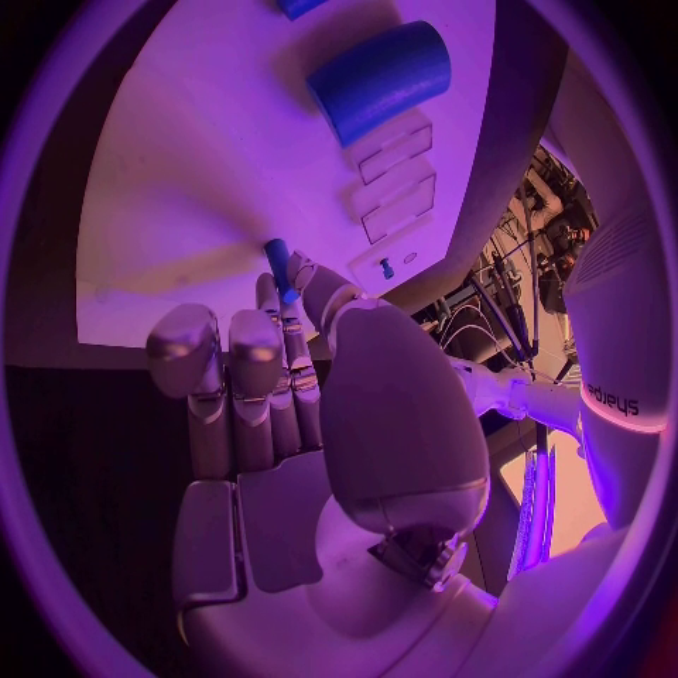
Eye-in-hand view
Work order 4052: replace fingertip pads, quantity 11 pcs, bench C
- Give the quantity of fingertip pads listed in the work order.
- 11 pcs
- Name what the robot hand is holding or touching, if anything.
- a small blue cylinder
- Distance from the spot seen at [197, 185] to pixel [466, 173]? Report lengths in cm. Answer in a sentence.
- Between pixel [466, 173] and the spot seen at [197, 185], the distance is 23.2 cm.
- Along the viewing direction, how far away is pixel [486, 375]? Report lengths in cm. Answer in a sentence.
- The range from the camera to pixel [486, 375] is 35.7 cm.
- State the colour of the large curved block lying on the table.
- blue
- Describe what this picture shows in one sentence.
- A robotic hand under purple light pinches a small blue cylinder over a pale table with a larger blue curved block on it, with robot parts and cables in the background.
